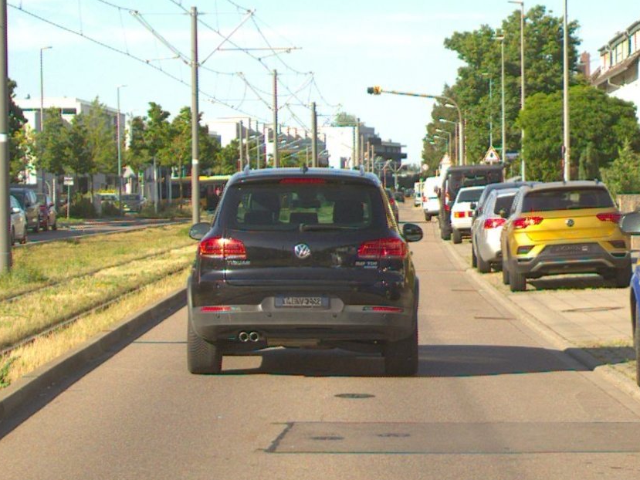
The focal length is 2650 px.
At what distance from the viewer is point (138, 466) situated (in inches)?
559

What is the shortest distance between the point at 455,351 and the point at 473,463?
395 inches

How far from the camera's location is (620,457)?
14.6m

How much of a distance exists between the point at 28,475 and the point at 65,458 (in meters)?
0.92

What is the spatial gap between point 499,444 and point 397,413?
2.37m

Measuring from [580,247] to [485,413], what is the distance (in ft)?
66.3

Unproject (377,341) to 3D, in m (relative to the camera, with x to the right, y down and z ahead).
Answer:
(0.45, 0.77, 20.40)

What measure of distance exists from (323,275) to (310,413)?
8.98 ft

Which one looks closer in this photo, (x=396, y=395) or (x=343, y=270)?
(x=396, y=395)

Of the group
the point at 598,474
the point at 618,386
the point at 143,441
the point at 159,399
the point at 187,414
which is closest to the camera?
the point at 598,474

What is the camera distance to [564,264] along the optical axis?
37.7m

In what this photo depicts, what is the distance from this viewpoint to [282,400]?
1851 centimetres

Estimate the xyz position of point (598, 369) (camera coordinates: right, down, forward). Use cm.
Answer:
(227, 105, 2152)

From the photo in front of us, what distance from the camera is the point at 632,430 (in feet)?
53.1

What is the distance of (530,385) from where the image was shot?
1987 centimetres

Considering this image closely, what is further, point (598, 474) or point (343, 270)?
point (343, 270)

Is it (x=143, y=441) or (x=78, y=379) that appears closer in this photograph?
(x=143, y=441)

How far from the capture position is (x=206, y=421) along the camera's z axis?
55.2 ft

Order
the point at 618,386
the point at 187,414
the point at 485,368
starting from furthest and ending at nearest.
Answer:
the point at 485,368 → the point at 618,386 → the point at 187,414

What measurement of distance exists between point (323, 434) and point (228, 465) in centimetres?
182

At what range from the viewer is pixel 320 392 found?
1932 cm

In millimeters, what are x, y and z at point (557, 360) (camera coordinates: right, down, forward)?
(2053, 1038, 22875)

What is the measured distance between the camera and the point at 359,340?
2010 cm
